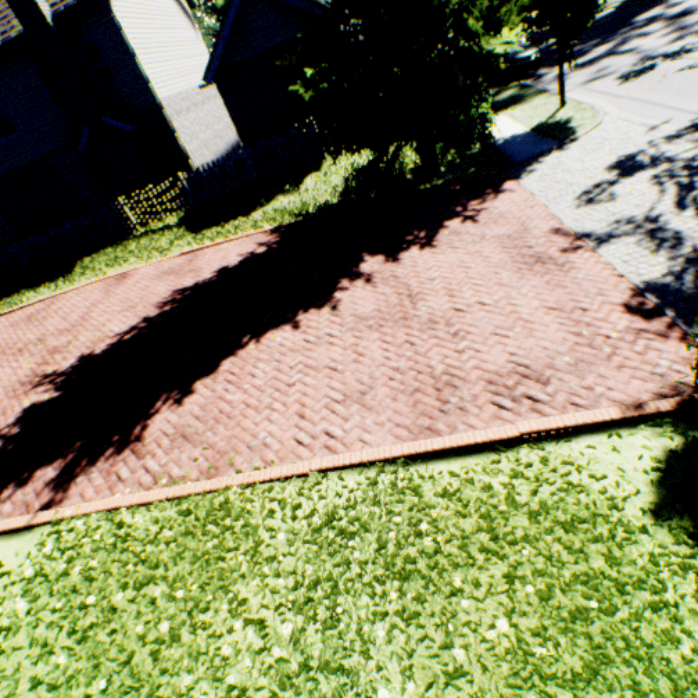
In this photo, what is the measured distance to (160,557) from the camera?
189 inches

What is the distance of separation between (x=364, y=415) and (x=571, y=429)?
8.27ft

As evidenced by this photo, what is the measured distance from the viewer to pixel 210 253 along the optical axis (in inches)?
534

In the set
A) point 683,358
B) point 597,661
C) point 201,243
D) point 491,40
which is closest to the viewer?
point 597,661

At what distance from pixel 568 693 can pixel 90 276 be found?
16.8m

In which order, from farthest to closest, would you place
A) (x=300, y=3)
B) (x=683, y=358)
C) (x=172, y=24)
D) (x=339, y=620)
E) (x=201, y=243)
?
(x=172, y=24)
(x=300, y=3)
(x=201, y=243)
(x=683, y=358)
(x=339, y=620)

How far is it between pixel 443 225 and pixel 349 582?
29.0ft

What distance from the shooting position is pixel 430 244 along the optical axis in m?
10.1

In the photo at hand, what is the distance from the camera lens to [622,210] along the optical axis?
896 cm

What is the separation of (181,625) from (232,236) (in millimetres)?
12421

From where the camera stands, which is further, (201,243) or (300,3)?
(300,3)

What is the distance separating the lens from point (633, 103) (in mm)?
13837

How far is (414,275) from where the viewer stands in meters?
9.11

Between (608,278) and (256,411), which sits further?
(608,278)

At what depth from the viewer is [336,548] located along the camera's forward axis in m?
4.34

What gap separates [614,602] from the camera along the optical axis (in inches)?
135

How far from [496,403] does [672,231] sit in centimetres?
500

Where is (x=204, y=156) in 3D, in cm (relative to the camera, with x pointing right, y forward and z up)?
(-665, 2112, 877)

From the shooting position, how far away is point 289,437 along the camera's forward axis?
19.6ft

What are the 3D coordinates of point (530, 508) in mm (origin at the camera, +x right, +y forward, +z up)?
(1840, 4400, -1627)

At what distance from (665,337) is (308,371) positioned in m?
5.02

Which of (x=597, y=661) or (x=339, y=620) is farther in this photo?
(x=339, y=620)

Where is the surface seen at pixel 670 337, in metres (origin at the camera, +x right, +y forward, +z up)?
(4.25, 5.93, 0.13)
